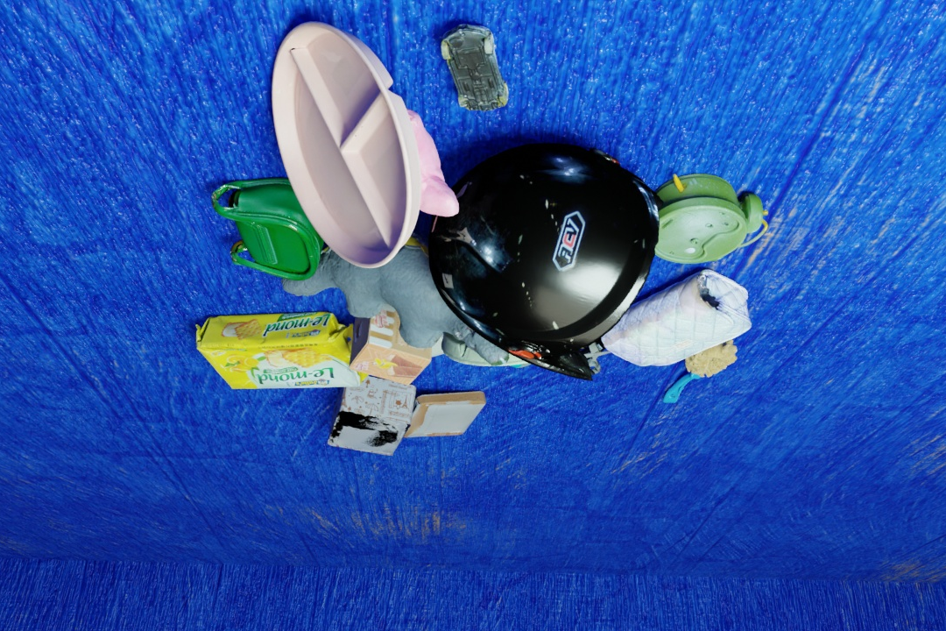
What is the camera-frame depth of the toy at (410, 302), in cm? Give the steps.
Opposite edges: (315, 270), (507, 354)
True size across the line of sight ≈ 26.0 cm
Size in pixels = √((507 - 315)² + (354 - 270)²) = 210 px
Focal length ≈ 800 px
Depth = focal length × true size / size in pixels = 800 × 26.0 / 210 = 99.0 cm
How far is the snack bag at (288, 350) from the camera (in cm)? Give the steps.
Opposite edges: (197, 349), (351, 344)
True size across the line of sight ≈ 24.1 cm
Size in pixels = √((351 - 197)² + (349 - 344)²) = 154 px
Depth = focal length × true size / size in pixels = 800 × 24.1 / 154 = 125.2 cm
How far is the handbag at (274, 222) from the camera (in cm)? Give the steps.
Opposite edges: (214, 190), (313, 274)
True size across the line of sight ≈ 15.7 cm
Size in pixels = √((313 - 214)² + (274 - 190)²) = 130 px
Depth = focal length × true size / size in pixels = 800 × 15.7 / 130 = 96.6 cm
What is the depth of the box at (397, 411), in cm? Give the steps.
Opposite edges: (342, 395), (479, 413)
True size across the line of sight ≈ 25.4 cm
Size in pixels = √((479 - 342)² + (413 - 395)²) = 138 px
Depth = focal length × true size / size in pixels = 800 × 25.4 / 138 = 147.2 cm
